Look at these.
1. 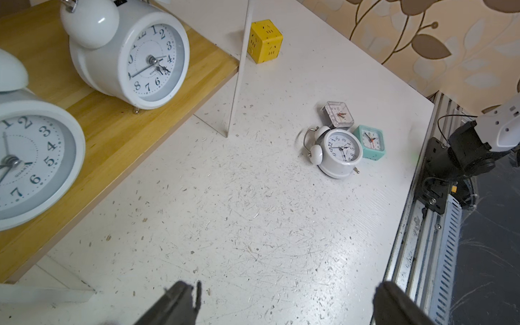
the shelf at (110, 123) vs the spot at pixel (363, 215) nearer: The shelf at (110, 123)
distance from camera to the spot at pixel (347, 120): 49.5 cm
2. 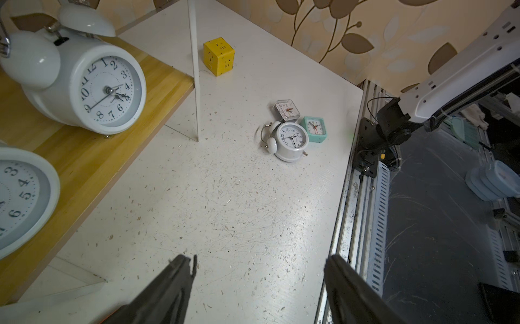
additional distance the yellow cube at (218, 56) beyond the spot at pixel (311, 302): 12.4 cm
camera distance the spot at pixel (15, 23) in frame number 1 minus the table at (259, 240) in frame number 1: -11.1 cm
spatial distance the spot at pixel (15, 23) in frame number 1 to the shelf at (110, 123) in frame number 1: 14.6 cm
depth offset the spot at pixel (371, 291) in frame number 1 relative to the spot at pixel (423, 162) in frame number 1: -15.2 cm
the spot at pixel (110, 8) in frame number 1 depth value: 17.4 cm
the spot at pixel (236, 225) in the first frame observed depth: 38.0 cm
